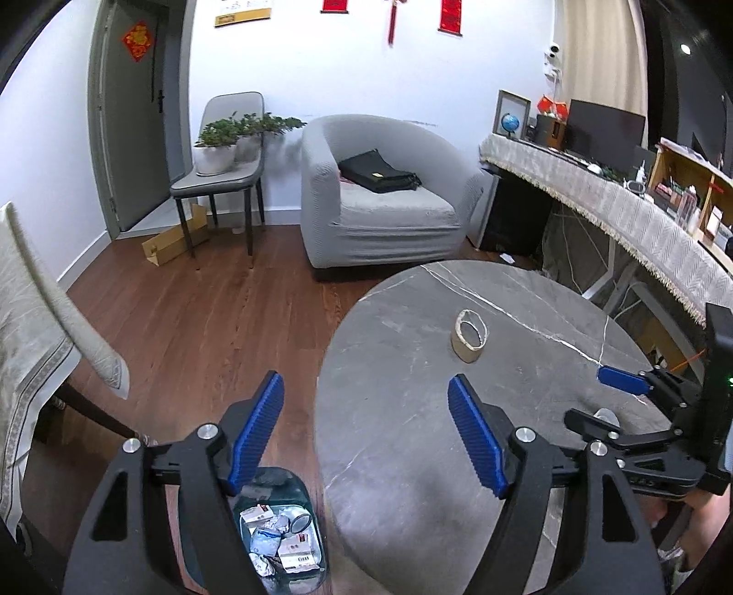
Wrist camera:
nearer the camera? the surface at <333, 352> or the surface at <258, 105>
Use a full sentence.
In this photo, of the surface at <333, 352> and the surface at <258, 105>, the one closer to the camera is the surface at <333, 352>.
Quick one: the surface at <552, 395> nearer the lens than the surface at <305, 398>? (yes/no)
yes
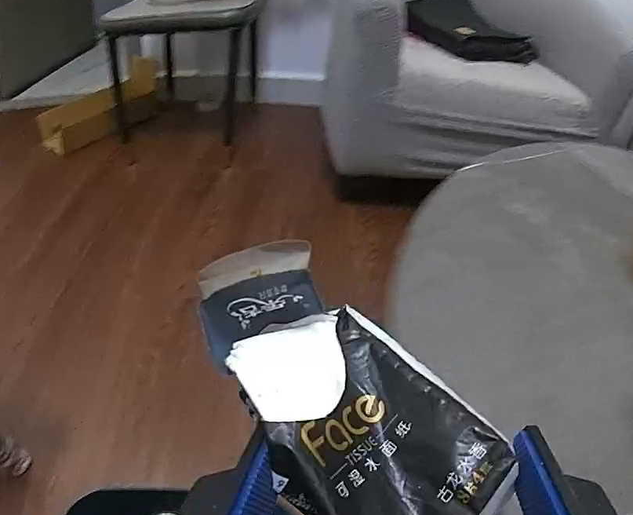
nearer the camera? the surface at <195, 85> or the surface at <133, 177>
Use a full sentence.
In this photo, of the surface at <195, 85> and the surface at <133, 177>, the one closer to the camera is the surface at <133, 177>.
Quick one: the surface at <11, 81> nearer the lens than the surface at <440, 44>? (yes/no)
no
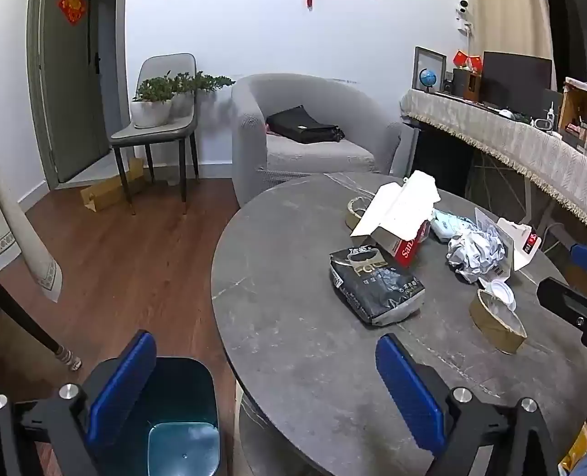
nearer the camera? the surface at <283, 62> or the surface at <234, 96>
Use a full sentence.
In this photo, of the surface at <283, 62> and the surface at <234, 96>, the one closer to the camera is the surface at <234, 96>.
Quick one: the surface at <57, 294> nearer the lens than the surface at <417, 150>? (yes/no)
yes
